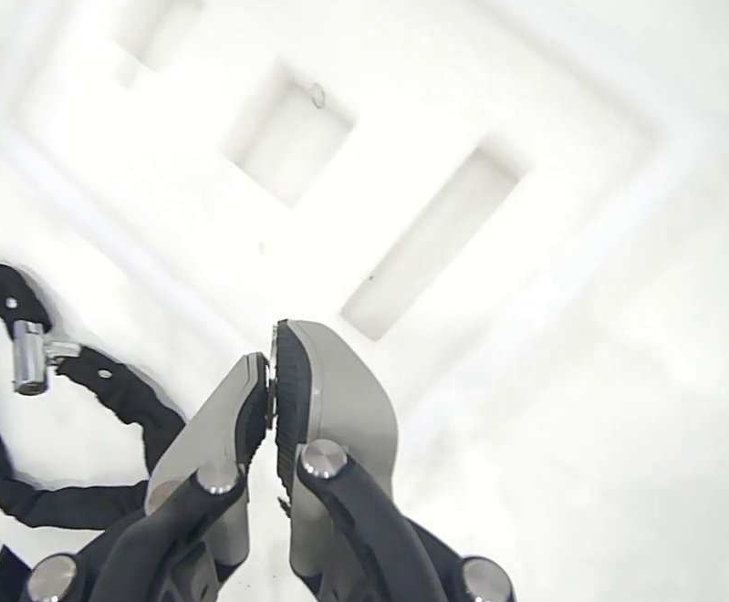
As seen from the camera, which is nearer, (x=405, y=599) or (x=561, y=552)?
(x=405, y=599)

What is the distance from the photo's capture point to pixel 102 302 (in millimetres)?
261

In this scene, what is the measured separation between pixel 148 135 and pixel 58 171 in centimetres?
7.7

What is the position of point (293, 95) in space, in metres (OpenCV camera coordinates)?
(-0.035, -0.097, 0.213)

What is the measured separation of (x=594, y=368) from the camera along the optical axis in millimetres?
229

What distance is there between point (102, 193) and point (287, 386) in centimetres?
19.0

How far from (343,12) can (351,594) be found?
0.749 feet

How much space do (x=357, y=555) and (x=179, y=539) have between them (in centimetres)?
3.1

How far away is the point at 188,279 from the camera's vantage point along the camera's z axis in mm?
216

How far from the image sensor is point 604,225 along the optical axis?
19.8cm

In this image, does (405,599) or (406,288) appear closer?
(405,599)

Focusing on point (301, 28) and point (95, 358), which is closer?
point (301, 28)

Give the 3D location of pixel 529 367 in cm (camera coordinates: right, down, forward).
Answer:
(8.2, 3.4, 23.2)

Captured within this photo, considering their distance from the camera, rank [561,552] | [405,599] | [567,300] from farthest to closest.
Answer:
1. [561,552]
2. [567,300]
3. [405,599]

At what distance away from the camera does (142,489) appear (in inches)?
9.83

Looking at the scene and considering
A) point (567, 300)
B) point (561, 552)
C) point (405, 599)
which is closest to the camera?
point (405, 599)

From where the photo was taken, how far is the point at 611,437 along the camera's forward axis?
0.751 ft

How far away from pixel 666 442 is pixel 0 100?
450mm

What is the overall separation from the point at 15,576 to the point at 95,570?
2.641ft

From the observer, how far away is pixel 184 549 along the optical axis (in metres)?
0.065

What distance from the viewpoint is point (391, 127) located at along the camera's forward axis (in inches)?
8.18

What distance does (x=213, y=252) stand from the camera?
21.5cm

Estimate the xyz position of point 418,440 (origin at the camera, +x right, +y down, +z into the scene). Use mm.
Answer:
(24, 66, 206)
